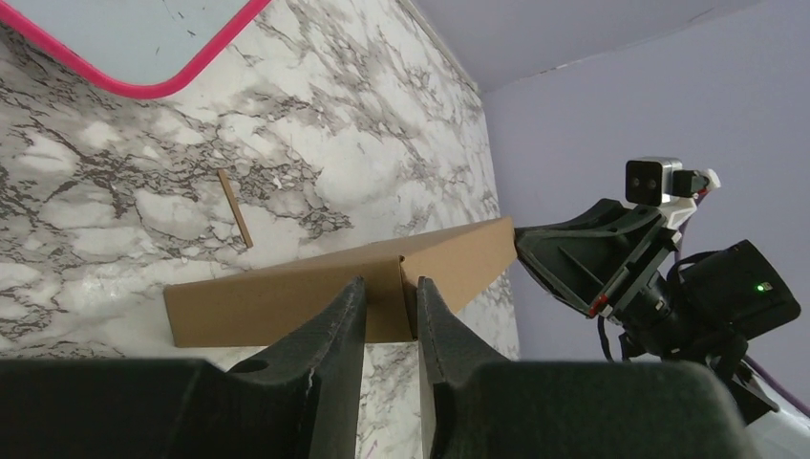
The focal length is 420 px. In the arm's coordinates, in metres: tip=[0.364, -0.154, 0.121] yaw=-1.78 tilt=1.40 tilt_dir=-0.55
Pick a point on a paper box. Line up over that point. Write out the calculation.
Paper box: pixel (240, 310)
Where the gripper would land: (296, 296)
Error right in the picture ≈ 0.000 m
Error up in the picture ≈ -0.003 m
Picture right, in the arm's axes = (cos(yaw), sin(yaw)) = (cos(-1.78), sin(-1.78)) = (-0.208, -0.978)
Picture up, in the arm's axes = (-sin(yaw), cos(yaw)) = (0.978, -0.208)
Move = error right × picture right + error up × picture up = 0.000 × (-0.208, -0.978) + (-0.003) × (0.978, -0.208) = (-0.003, 0.001) m
Goal = tip + move = (0.364, -0.154) + (-0.003, 0.001) = (0.361, -0.153) m
Length of the move = √((-0.003)² + 0.001²) = 0.003 m
Lined up before the move (within 0.02 m)? 0.003 < 0.02, so yes
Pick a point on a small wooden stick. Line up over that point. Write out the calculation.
Small wooden stick: pixel (221, 172)
Where the gripper would land: (296, 296)
Error right in the picture ≈ 0.012 m, after correcting for the viewing angle (in raw pixels, the point is left of the landing spot)
Error up in the picture ≈ 0.080 m
Picture right, in the arm's axes = (cos(yaw), sin(yaw)) = (cos(-1.78), sin(-1.78)) = (-0.208, -0.978)
Picture up, in the arm's axes = (-sin(yaw), cos(yaw)) = (0.978, -0.208)
Move = error right × picture right + error up × picture up = 0.012 × (-0.208, -0.978) + 0.080 × (0.978, -0.208) = (0.076, -0.028) m
Goal = tip + move = (0.364, -0.154) + (0.076, -0.028) = (0.440, -0.182) m
Length of the move = √(0.076² + (-0.028)²) = 0.081 m
Lined up before the move (within 0.02 m)? 0.081 ≥ 0.02, so no
